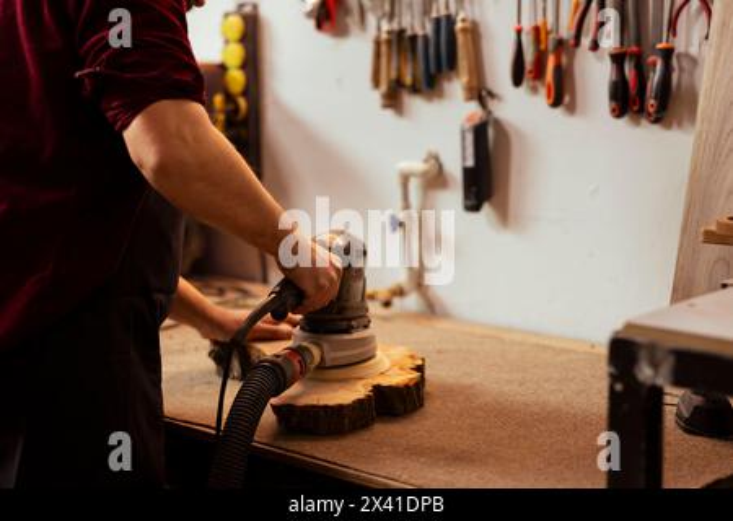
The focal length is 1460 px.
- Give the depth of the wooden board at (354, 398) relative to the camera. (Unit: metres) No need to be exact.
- 2.5 metres
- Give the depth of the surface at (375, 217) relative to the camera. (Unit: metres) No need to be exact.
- 3.4 metres
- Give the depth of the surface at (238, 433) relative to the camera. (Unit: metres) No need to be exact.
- 2.3 metres
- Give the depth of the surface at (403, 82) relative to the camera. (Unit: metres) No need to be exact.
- 3.3 metres
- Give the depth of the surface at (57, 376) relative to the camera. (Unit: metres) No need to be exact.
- 2.3 metres
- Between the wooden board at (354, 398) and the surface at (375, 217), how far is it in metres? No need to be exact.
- 1.0 metres
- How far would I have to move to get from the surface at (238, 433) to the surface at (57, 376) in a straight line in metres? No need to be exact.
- 0.3 metres
